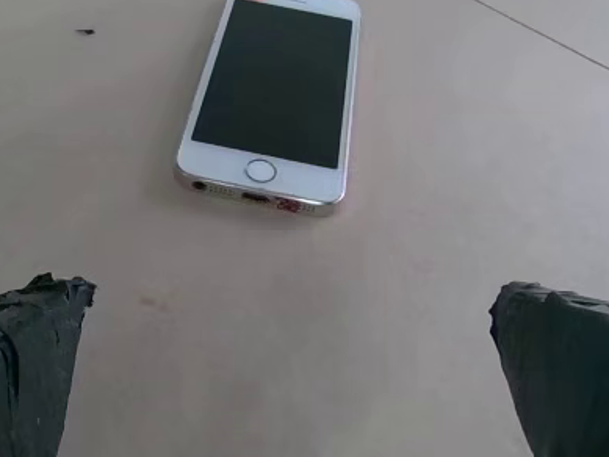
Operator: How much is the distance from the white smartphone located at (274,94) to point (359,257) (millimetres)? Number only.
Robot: 69
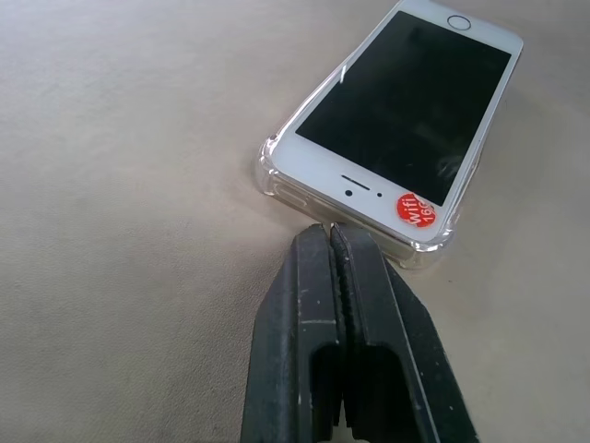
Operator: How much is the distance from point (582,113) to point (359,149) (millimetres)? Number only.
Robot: 111
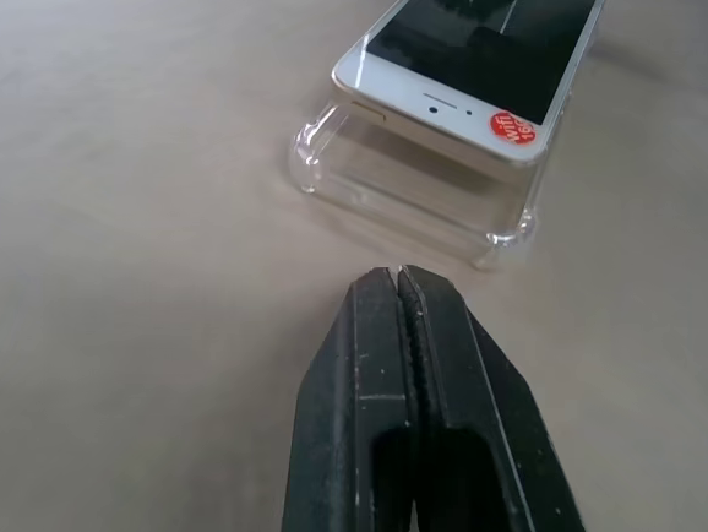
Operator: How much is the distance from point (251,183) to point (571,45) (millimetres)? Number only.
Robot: 98
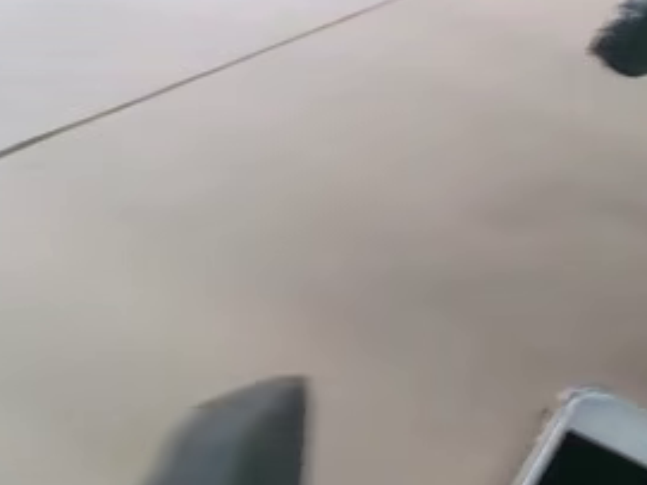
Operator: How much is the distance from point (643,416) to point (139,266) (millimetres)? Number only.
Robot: 118
